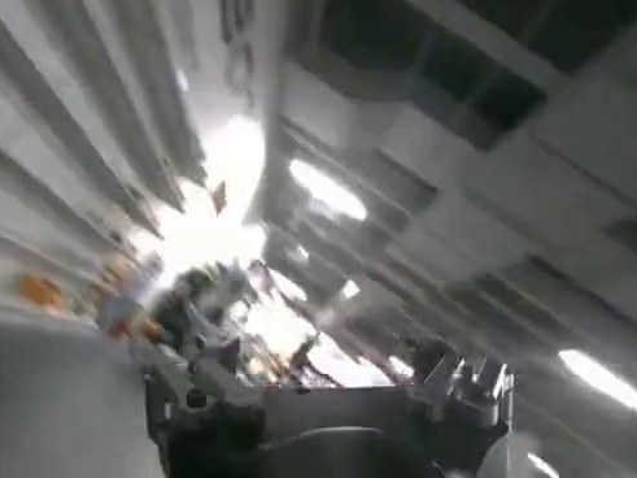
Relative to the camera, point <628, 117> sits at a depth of 103.8 in.
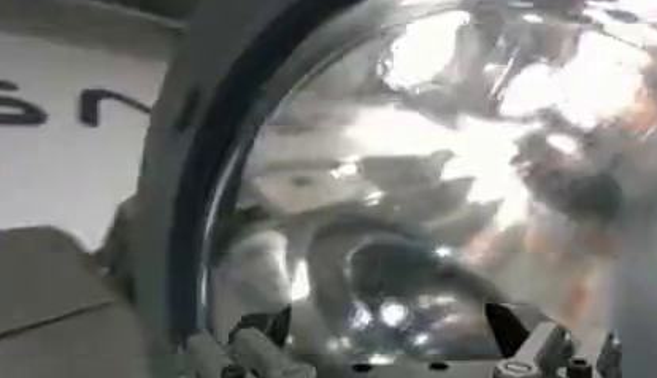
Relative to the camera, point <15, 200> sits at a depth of 75.4 in.
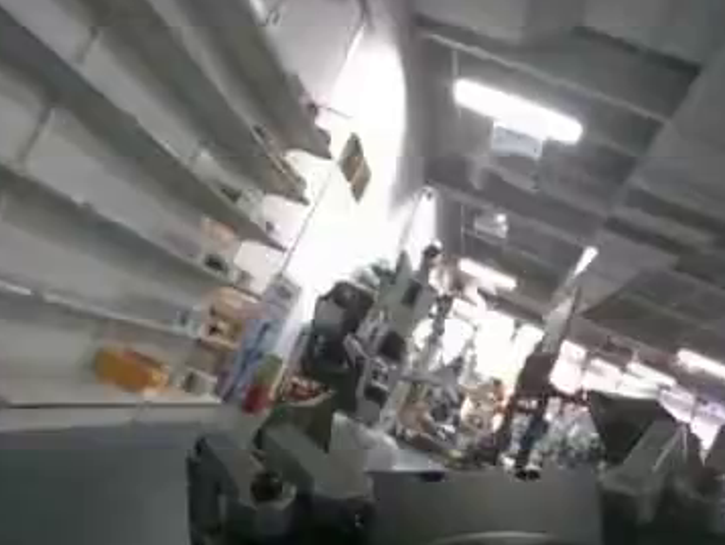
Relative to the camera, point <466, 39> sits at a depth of 229.2 in.
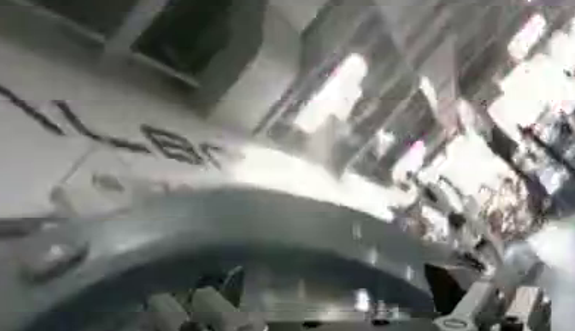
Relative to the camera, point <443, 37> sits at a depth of 276.5 in.
